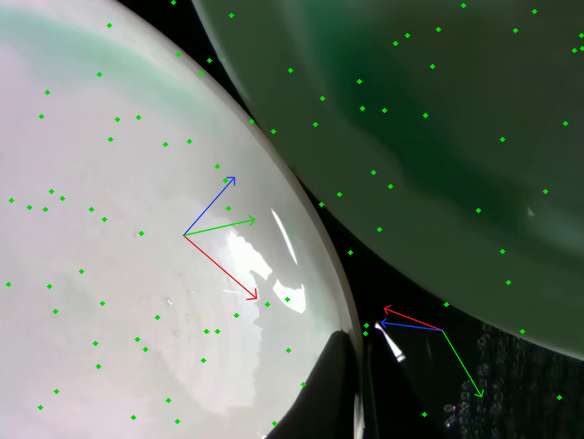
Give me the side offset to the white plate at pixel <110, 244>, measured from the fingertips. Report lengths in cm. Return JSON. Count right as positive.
{"right_cm": -6.2}
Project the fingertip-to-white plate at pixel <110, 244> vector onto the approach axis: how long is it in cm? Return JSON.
{"value_cm": 1.8}
